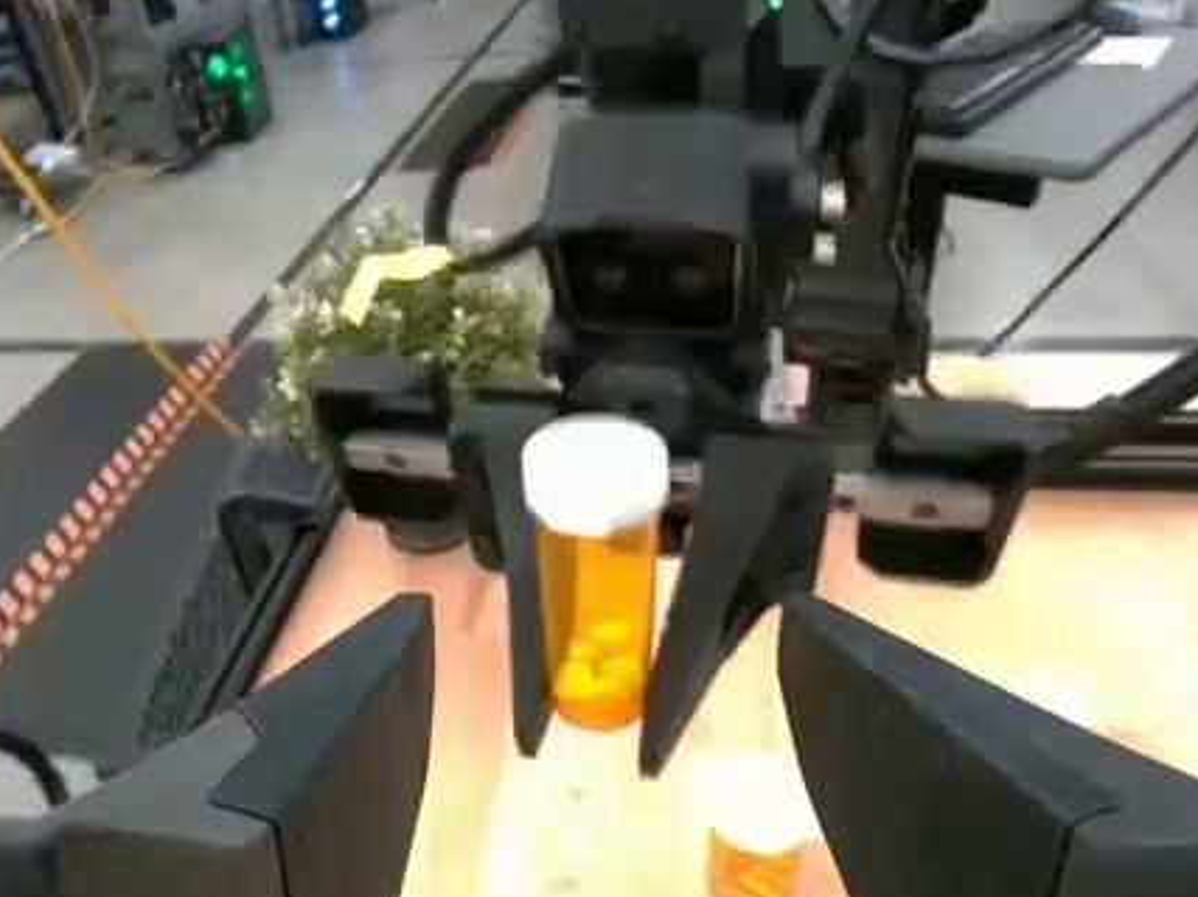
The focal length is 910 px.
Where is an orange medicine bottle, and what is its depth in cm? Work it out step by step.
Pixel: (599, 455)
Opposite edges: (540, 573), (655, 573)
Apparent size = 655 - 540 = 115 px
Physical size ~ 2.2 cm
Depth = focal length * physical size / apparent size = 910 * 2.2 / 115 = 17.4 cm
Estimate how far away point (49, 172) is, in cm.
394.9
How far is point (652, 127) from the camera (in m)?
0.200
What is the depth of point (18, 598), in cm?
186.5
